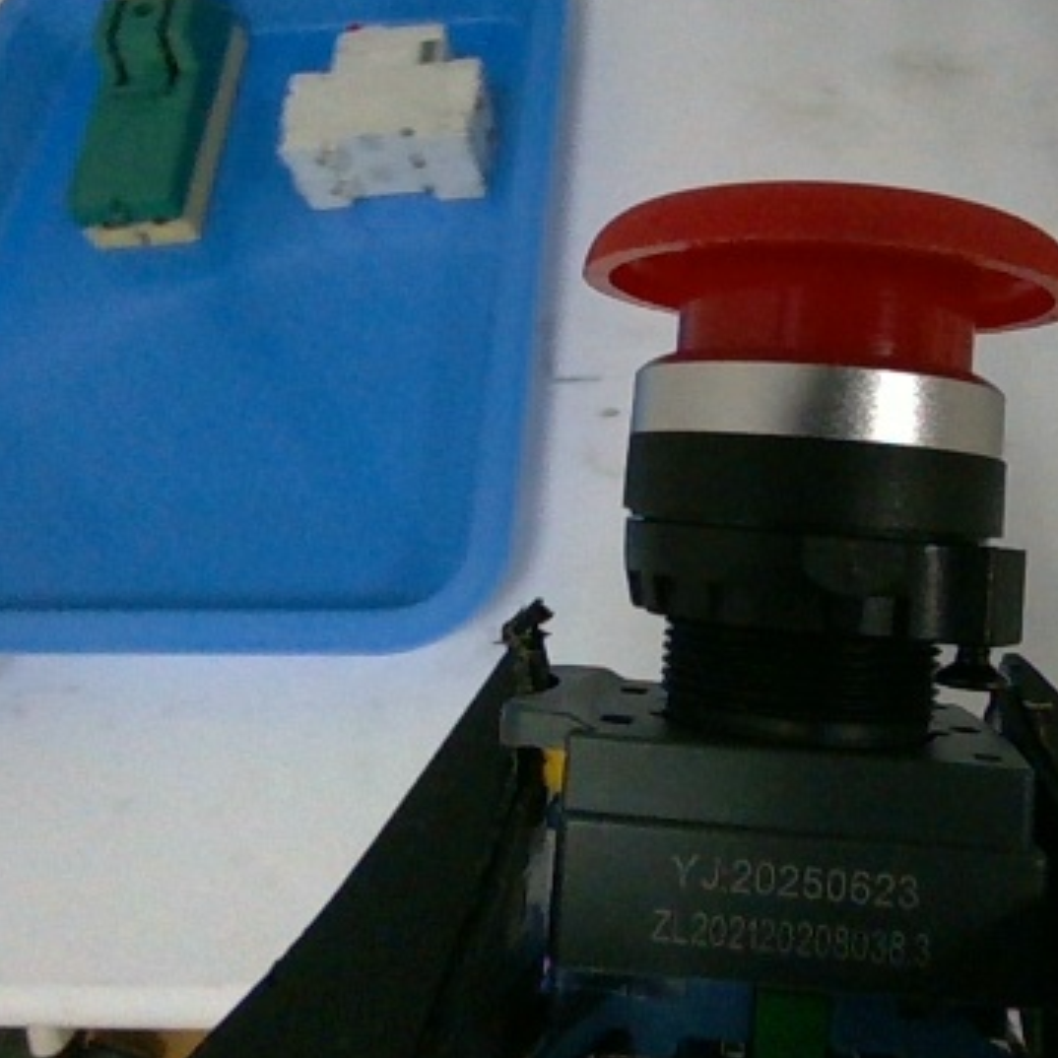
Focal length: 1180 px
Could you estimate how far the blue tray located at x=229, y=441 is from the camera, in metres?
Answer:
Approx. 0.429 metres
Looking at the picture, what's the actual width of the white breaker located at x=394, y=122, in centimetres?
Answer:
Approx. 8.3 centimetres
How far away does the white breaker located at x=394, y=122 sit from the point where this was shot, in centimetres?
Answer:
Approx. 46.4 centimetres
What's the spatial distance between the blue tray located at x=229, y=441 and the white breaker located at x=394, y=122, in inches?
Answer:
Approx. 5.5 inches
